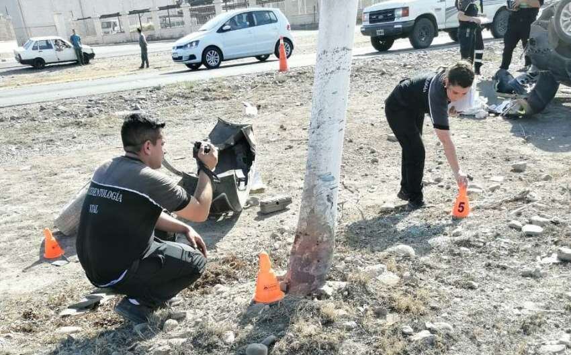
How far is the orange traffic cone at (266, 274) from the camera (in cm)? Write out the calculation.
Edge pixels: (265, 251), (259, 303)
Real size: about 32.1 cm
Size in the image = sqrt((265 - 259)^2 + (303 - 251)^2) = 52 px
Focal length: about 530 px
Depth = focal length * real size / size in the image = 530 * 32.1 / 52 = 327.2 cm
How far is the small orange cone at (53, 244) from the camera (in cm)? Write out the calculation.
Edge pixels: (48, 227), (48, 259)
Real size: about 27.6 cm
Size in the image = 259 - 227 = 32 px
Depth = focal length * real size / size in the image = 530 * 27.6 / 32 = 457.1 cm
